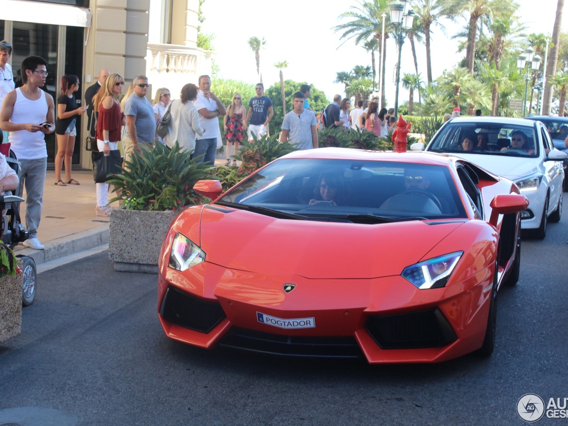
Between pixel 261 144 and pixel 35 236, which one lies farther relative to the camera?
pixel 261 144

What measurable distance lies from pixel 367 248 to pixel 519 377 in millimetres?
1181

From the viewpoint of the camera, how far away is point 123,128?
10832 mm

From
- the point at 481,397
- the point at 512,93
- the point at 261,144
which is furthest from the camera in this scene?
the point at 512,93

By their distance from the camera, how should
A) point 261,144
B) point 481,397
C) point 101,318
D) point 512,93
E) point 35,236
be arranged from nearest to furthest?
1. point 481,397
2. point 101,318
3. point 35,236
4. point 261,144
5. point 512,93

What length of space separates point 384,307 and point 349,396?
1.67ft

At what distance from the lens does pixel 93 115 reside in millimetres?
10225

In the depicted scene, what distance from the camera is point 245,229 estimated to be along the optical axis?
4524 mm

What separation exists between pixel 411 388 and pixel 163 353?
154 cm

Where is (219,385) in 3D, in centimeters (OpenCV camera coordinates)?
(-35, 95, 401)

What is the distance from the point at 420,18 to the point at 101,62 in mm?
49146

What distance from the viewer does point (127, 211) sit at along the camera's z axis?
7.06m

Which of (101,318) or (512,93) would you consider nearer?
(101,318)

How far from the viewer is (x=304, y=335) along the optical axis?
399cm

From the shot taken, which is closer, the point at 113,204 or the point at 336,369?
the point at 336,369

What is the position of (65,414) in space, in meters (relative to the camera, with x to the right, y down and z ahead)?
(-1.08, 1.00, 3.58)

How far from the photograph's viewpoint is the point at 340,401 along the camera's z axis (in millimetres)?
3838

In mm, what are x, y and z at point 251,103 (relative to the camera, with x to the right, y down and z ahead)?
(-757, -2562, 17004)

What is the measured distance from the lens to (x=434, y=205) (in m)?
5.00

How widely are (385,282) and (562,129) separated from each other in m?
16.6

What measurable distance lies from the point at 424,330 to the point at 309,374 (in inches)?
27.8

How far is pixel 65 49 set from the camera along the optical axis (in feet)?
47.2

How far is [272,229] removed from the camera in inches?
177
